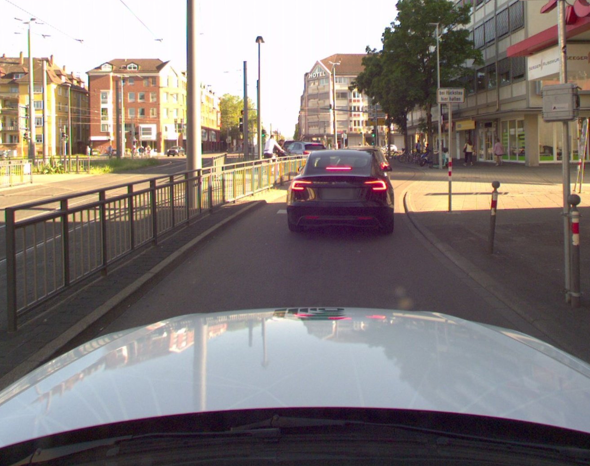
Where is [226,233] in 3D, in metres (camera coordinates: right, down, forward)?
(-1.17, -0.03, 7.69)

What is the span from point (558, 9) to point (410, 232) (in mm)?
4472

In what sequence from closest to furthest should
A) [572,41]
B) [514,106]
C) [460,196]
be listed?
[572,41], [460,196], [514,106]

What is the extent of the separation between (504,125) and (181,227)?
26.6 meters

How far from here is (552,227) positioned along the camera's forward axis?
7.35 metres

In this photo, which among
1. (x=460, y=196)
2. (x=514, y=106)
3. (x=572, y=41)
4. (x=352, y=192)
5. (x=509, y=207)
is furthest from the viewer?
(x=514, y=106)

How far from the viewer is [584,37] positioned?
7.33 m

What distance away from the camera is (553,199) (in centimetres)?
1080

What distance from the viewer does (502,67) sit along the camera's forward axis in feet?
88.6

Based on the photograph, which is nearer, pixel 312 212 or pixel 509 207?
pixel 312 212

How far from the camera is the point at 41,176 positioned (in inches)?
840

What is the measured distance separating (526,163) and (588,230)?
821 inches

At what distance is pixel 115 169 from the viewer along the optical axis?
25.6m

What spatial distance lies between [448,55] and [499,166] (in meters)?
7.39

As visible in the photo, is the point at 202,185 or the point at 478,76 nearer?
the point at 202,185

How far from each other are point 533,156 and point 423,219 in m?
20.0

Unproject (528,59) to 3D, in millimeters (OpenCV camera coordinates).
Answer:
(4938, -3579, 8554)

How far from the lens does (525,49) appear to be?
8253mm

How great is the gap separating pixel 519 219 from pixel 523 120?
77.7 feet

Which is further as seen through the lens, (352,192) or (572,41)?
(572,41)

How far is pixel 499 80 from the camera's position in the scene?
2725cm

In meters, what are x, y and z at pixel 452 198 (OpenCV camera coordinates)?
(4.16, -0.92, 11.45)

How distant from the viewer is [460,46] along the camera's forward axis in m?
28.6
